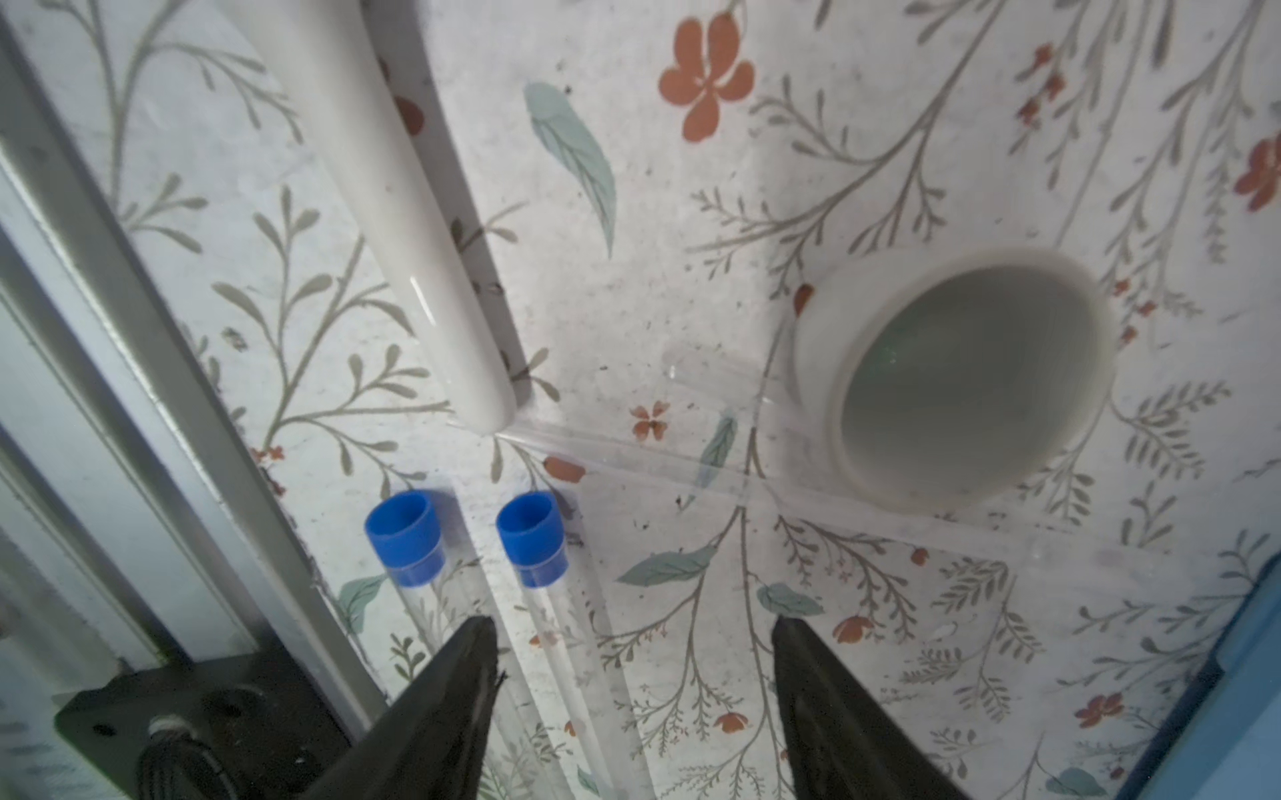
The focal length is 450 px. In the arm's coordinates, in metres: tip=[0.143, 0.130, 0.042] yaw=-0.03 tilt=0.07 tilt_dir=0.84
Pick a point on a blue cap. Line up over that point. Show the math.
Blue cap: at (536, 554)
Spot straight below the gripper: (624, 529)
Error right in the image ≈ -0.022 m
Error up in the image ≈ 0.006 m, ignoring height (the point only appears below the landing spot because of the viewpoint)
Image right, in the arm's axes = (cos(yaw), sin(yaw)) = (cos(-0.03), sin(-0.03)) = (1.000, -0.030)
Image up, in the arm's axes = (-sin(yaw), cos(yaw)) = (0.030, 1.000)
Move = error right * image right + error up * image up = -0.022 * (1.000, -0.030) + 0.006 * (0.030, 1.000) = (-0.022, 0.007) m
Goal = tip + move = (0.143, 0.130) + (-0.022, 0.007) = (0.121, 0.137) m
Length of the move = sqrt((-0.022)^2 + 0.007^2) = 0.023 m
Lined up before moving (within 0.02 m)? 0.023 >= 0.02, so no
